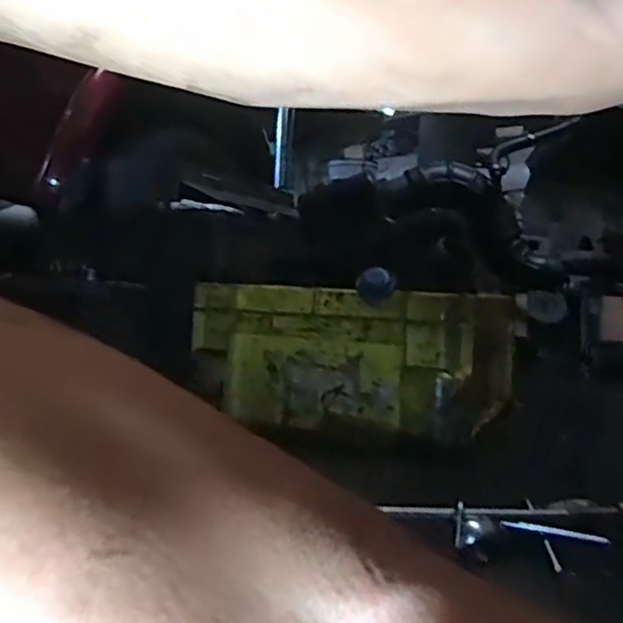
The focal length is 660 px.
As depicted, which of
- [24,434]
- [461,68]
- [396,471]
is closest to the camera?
[24,434]

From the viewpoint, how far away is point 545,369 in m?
1.607

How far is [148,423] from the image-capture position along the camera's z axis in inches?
6.17

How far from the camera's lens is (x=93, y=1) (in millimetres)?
168

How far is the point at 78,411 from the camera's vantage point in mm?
148

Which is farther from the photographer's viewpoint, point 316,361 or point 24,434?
point 316,361

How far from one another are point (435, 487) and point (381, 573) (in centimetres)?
68.9

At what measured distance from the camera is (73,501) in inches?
5.35

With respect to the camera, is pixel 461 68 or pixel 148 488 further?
pixel 461 68

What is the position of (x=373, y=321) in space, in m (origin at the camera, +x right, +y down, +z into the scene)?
(0.083, 0.009, 0.864)

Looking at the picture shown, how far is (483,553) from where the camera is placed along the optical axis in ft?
1.717

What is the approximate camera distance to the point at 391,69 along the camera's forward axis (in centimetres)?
17.9

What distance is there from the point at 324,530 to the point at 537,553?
427 mm

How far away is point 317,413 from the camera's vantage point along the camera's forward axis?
90.3 cm

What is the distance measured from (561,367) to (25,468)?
163.7cm

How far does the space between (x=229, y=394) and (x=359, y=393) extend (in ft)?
0.580

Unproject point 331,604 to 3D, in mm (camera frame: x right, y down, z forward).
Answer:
(5, 60, 148)

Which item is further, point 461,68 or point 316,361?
point 316,361

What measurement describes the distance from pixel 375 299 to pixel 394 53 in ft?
2.198

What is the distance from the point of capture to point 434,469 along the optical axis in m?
0.834

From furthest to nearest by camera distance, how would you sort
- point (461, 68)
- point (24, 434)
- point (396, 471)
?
1. point (396, 471)
2. point (461, 68)
3. point (24, 434)

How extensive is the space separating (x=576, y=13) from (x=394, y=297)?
0.680m

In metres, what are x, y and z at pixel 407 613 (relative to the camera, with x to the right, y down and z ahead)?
(0.021, 0.062, 0.147)
